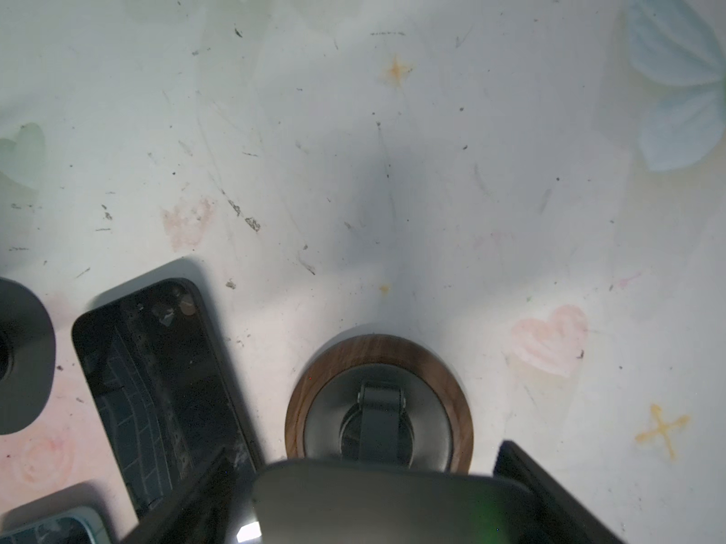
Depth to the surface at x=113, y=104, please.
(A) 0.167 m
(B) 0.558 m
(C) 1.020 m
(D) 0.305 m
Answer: A
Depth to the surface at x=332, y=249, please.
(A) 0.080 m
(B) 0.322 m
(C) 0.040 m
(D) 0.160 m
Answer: D
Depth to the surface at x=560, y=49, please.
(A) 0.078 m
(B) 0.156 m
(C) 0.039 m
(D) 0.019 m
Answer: B
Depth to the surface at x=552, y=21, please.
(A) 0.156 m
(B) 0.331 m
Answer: A
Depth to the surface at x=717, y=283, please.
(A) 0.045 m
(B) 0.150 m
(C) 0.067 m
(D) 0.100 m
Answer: B
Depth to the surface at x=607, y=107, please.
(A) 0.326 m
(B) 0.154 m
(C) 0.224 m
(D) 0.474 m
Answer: B
